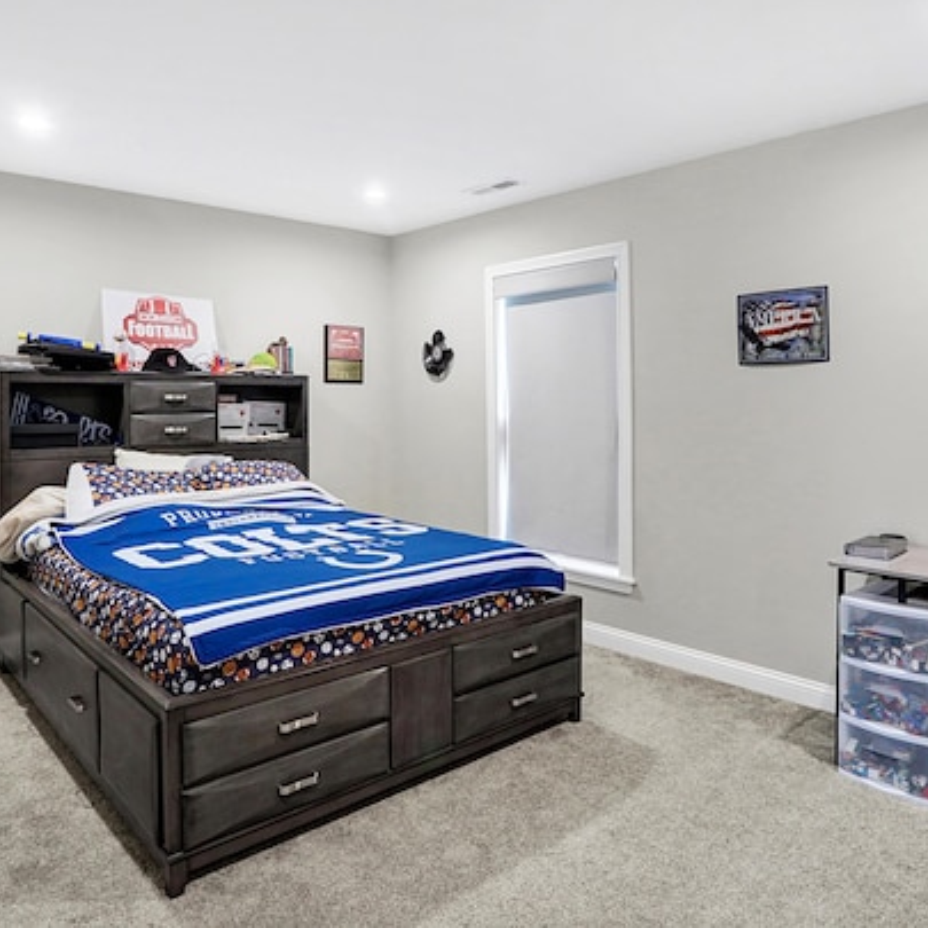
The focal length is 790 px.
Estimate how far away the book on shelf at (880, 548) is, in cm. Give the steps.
Edges: (845, 543), (907, 549)
Physical size ≈ 23.1 cm
Size in pixels = √((907 − 845)² + (549 − 543)²) = 62 px
Depth = focal length × physical size / size in pixels = 790 × 23.1 / 62 = 294.3 cm
